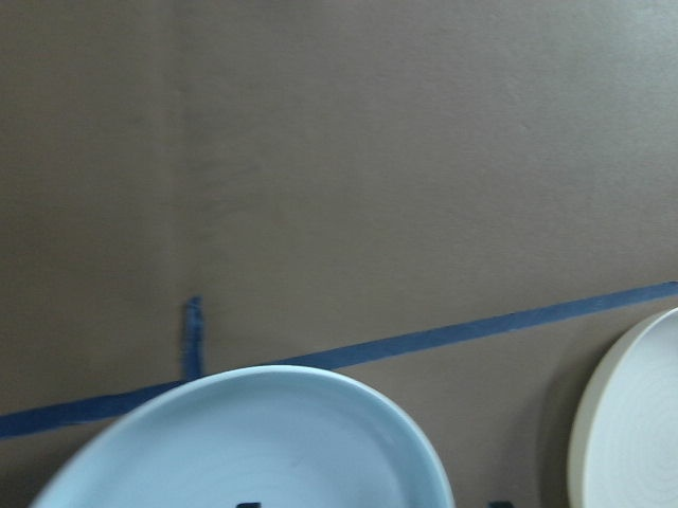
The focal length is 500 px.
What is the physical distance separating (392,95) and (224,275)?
4.81 inches

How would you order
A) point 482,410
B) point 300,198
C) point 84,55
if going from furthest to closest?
point 482,410 > point 300,198 > point 84,55

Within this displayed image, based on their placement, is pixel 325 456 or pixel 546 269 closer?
pixel 325 456

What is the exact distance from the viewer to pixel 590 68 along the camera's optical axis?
30.2 centimetres

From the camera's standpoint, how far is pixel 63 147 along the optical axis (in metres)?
0.193

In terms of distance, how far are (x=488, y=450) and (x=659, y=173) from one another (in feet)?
0.702

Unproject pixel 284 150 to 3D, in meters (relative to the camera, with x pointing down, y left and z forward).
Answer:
(-0.052, 0.025, 0.228)

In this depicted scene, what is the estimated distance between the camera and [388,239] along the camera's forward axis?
250mm

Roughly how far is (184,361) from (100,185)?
0.080 m

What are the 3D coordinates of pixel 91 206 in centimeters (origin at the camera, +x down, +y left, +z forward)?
(-2.2, 9.7, 19.7)

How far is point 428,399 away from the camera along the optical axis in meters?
0.260

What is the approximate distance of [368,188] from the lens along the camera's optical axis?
24.5 cm

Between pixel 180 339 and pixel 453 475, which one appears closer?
pixel 180 339

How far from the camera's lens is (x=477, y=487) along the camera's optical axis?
27.3 cm

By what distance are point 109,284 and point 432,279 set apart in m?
0.153

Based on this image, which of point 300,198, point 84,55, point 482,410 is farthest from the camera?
point 482,410

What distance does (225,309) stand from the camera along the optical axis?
219mm

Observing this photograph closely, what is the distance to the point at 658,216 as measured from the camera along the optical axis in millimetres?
328

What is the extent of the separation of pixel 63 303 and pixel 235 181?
0.085 m

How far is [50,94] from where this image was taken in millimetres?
192

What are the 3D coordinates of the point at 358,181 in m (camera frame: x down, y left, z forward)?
(-0.040, -0.010, 0.243)

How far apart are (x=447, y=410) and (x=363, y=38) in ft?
0.638

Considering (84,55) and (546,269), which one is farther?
(546,269)
